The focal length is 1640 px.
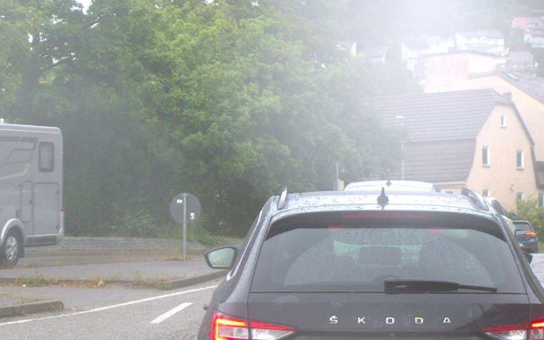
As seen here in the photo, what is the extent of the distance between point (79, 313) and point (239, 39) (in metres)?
39.3

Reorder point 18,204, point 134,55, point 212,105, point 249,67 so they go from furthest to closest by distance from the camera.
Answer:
point 249,67 → point 212,105 → point 134,55 → point 18,204

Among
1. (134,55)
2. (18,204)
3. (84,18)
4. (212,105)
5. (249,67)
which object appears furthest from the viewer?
(249,67)

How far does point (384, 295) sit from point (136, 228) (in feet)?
122

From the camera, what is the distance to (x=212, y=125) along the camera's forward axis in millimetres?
47604

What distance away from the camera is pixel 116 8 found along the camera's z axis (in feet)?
134

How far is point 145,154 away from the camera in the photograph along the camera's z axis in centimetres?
4390

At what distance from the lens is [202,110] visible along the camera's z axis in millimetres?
46969

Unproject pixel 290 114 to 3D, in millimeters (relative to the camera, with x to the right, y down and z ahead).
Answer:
(630, -1892, 56177)

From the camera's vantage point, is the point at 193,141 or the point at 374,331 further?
the point at 193,141

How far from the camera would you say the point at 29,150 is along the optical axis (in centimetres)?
2990

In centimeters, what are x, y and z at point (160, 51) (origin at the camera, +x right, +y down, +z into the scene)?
(-294, -309, 4310)

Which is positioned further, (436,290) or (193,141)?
(193,141)

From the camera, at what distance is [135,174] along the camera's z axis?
4377cm

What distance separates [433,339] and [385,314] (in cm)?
23

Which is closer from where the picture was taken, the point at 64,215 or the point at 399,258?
the point at 399,258

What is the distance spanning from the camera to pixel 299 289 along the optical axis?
674cm

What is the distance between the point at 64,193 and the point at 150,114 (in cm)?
1448

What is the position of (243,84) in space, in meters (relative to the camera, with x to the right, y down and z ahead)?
(-0.83, -2.48, 47.97)

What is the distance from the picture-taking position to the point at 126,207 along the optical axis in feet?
143

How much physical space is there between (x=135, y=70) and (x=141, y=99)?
12.7 ft

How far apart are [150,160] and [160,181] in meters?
0.91

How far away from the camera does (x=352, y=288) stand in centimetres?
681
